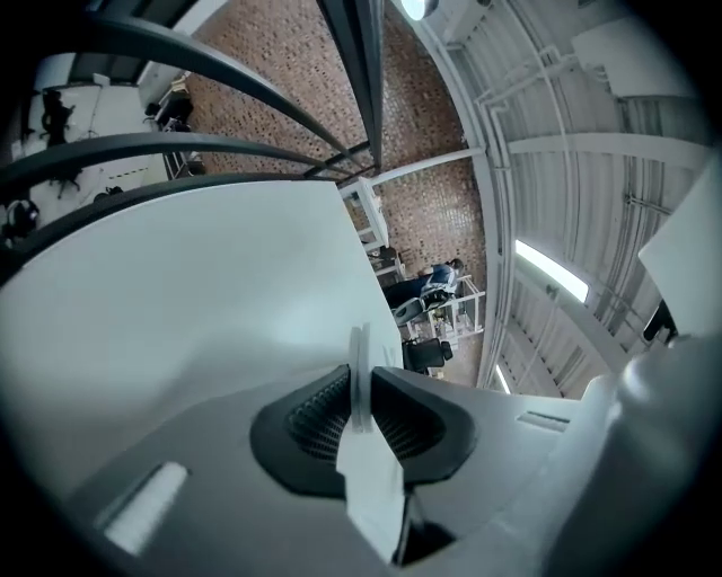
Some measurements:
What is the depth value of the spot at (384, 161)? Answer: I'd say 2.178 m.
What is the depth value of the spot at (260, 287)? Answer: I'd say 0.140 m.
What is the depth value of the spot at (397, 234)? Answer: I'd say 2.773 m.
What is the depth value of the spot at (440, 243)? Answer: I'd say 2.784 m.
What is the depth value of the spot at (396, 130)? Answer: I'd say 1.899 m.
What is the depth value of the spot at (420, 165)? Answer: I'd say 2.030 m.
